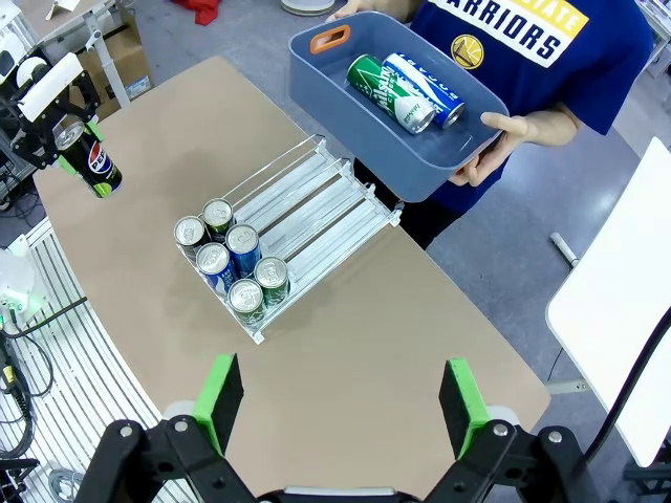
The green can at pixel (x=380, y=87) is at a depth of 51 cm.
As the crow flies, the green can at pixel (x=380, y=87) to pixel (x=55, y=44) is 220 cm.
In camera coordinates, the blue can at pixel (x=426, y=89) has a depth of 49 cm.
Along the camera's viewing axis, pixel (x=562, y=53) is 43 cm out.
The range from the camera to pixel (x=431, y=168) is 44 cm.
